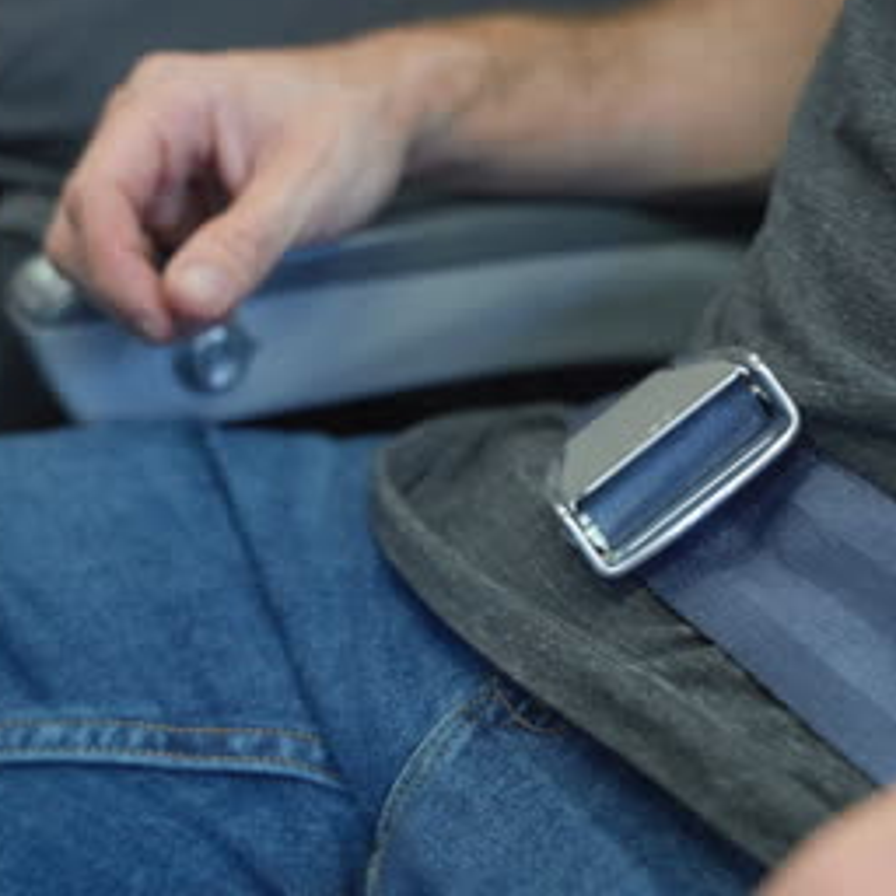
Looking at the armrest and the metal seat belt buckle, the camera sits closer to the metal seat belt buckle.
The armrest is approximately 2 inches in width.
